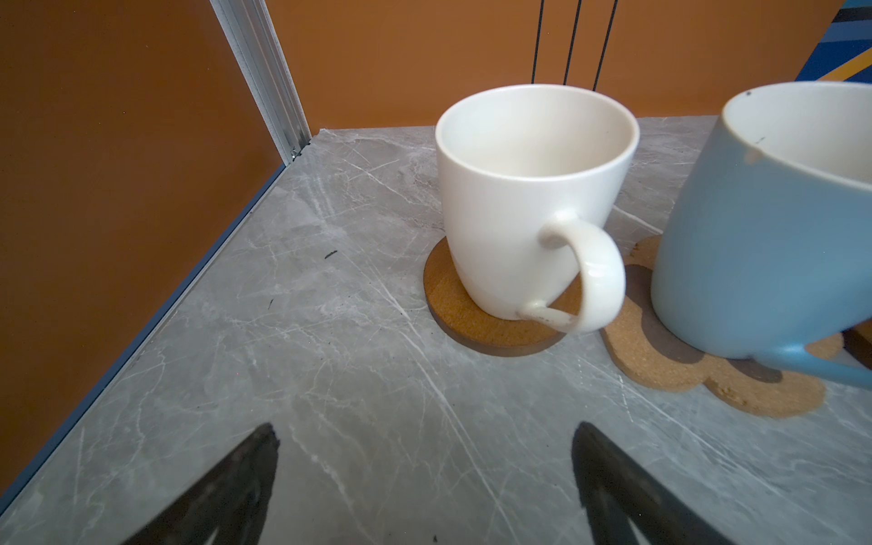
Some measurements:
The gripper should point straight at the white cup near column 534, row 146. How far must it move in each in-plane direction?
a. right by 6 cm / down by 7 cm
b. left by 6 cm / up by 7 cm
c. right by 6 cm / up by 7 cm
d. left by 6 cm / down by 7 cm
=> c. right by 6 cm / up by 7 cm
How far in the gripper's pointing direction does the brown round coaster near column 486, row 334 lie beyond the fingertips?
a. 4 cm
b. 14 cm
c. 6 cm
d. 9 cm
=> d. 9 cm
What's the depth to the white cup near column 534, row 146?
a. 17 cm
b. 34 cm
c. 70 cm
d. 143 cm
=> a. 17 cm
If I wanted my jaws lined up with the brown round coaster near column 486, row 334, how far would I slide sideways?
a. right by 4 cm
b. left by 4 cm
=> a. right by 4 cm
